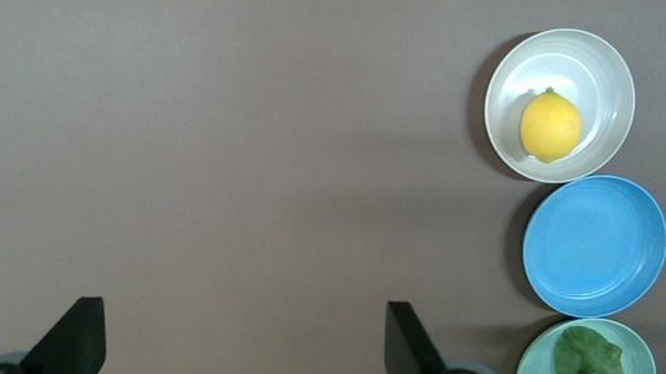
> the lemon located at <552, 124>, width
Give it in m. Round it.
0.08 m wide.
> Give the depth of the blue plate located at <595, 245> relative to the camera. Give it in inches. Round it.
Its depth is about 26 in.
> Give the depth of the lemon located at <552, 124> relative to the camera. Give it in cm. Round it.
I'd estimate 57 cm.
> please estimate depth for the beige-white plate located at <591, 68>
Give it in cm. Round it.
Around 62 cm.
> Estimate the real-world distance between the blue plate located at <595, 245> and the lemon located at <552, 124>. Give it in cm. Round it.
That's roughly 21 cm.
